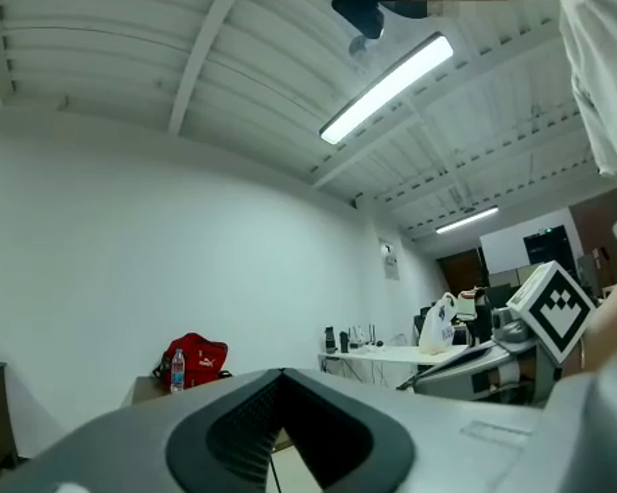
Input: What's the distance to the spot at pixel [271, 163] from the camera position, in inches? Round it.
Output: 87 inches or so.
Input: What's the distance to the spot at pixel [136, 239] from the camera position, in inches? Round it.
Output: 42 inches or so.
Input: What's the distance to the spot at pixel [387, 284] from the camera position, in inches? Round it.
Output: 105 inches or so.
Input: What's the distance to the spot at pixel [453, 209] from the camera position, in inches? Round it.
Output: 150 inches or so.
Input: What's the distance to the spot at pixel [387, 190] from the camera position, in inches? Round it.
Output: 123 inches or so.
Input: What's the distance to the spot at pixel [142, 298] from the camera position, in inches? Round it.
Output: 38 inches or so.
